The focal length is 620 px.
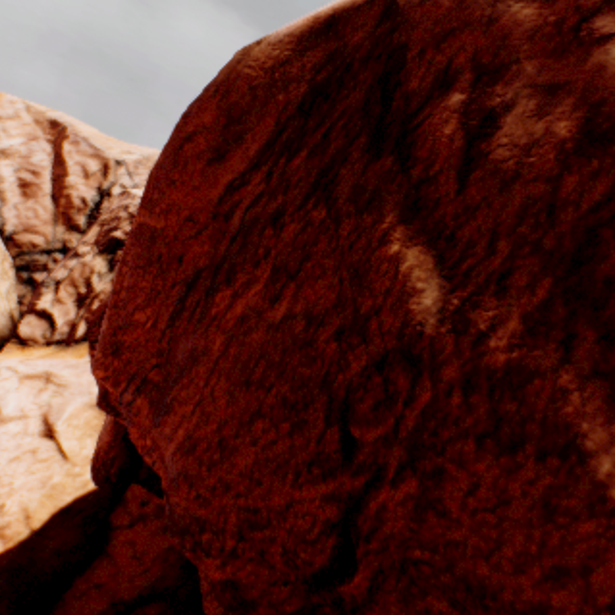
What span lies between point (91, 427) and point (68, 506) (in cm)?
306

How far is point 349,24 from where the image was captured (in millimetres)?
6319

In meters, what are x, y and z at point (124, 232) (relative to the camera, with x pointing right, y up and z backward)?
(-9.17, 3.96, -31.39)

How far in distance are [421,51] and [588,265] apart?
2.61m

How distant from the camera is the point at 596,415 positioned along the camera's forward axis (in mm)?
3909

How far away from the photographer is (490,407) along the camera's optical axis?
171 inches

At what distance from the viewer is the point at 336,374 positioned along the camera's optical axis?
17.4ft

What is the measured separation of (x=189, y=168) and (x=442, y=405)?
402 cm

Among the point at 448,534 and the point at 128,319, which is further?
the point at 128,319

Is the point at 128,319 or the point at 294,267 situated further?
the point at 128,319

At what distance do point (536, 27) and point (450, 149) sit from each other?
4.19ft

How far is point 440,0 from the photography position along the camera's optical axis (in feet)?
18.1

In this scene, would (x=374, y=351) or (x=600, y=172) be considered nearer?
(x=600, y=172)

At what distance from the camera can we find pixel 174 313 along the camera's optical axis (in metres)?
7.45

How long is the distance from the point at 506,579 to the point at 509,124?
10.9 feet

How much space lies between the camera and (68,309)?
3141cm

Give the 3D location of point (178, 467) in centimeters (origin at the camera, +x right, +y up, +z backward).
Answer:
(-132, -161, -671)

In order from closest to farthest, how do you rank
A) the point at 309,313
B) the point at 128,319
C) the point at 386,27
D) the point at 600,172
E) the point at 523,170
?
the point at 600,172, the point at 523,170, the point at 309,313, the point at 386,27, the point at 128,319

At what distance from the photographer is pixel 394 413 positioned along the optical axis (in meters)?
4.91

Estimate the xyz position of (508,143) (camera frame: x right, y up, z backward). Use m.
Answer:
(1.62, 1.33, -4.76)

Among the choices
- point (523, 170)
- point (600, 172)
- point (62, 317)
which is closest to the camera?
point (600, 172)

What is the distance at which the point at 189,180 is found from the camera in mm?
6967

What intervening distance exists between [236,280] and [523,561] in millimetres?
3704
